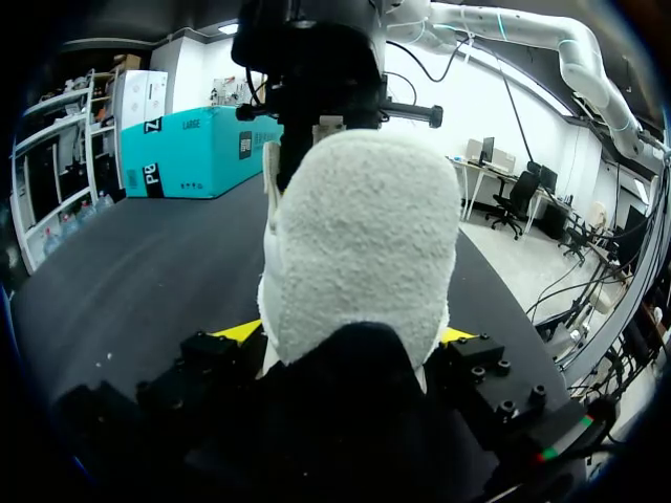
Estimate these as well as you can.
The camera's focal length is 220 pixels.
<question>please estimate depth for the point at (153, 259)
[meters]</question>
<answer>0.166 m from the camera.</answer>
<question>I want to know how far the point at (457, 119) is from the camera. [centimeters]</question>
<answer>Approximately 258.8 cm.</answer>
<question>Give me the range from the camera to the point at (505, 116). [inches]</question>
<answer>The camera is 94.8 in from the point at (505, 116).</answer>
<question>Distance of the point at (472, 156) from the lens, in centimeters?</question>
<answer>Estimated at 280.9 cm.</answer>
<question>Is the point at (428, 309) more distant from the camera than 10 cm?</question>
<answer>No.</answer>
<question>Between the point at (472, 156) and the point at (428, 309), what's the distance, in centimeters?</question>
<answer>Roughly 364.8 cm in a straight line.</answer>
